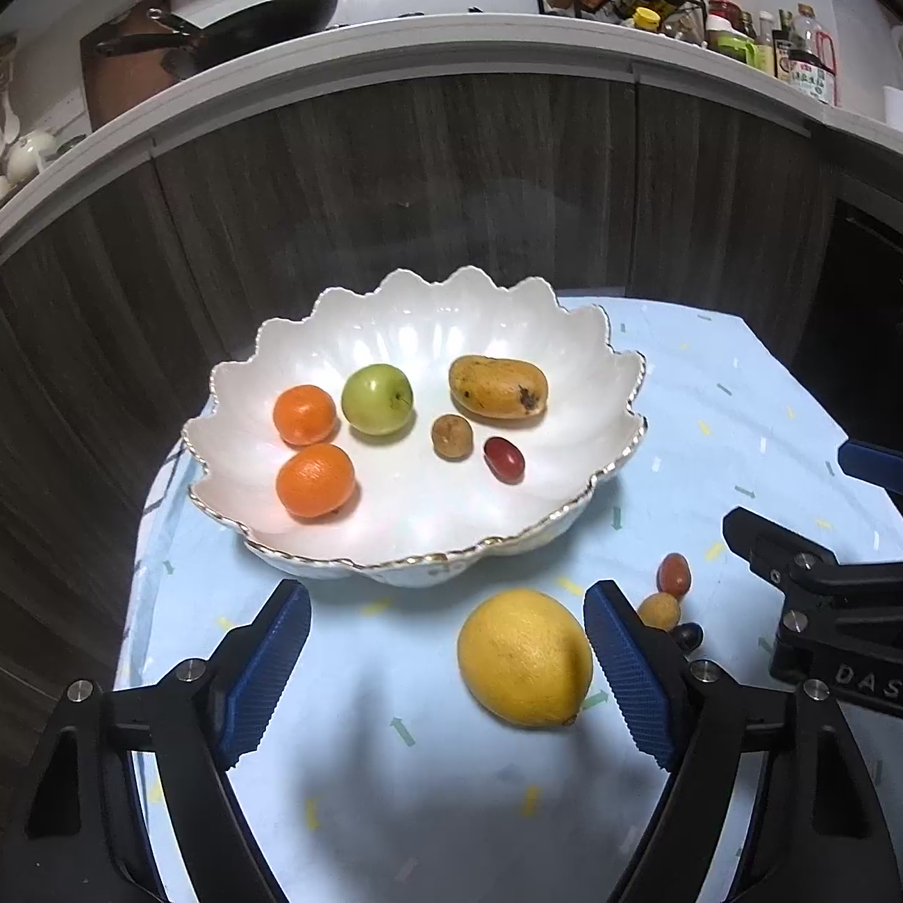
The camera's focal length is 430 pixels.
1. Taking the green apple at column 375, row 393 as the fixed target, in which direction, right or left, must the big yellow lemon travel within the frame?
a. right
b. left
b
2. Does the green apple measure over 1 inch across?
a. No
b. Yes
b
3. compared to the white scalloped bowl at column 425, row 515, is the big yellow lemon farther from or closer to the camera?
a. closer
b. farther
a
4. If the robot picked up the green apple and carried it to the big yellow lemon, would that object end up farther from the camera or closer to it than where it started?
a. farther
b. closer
b
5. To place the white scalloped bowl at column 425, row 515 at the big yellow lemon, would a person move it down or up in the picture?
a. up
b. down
b
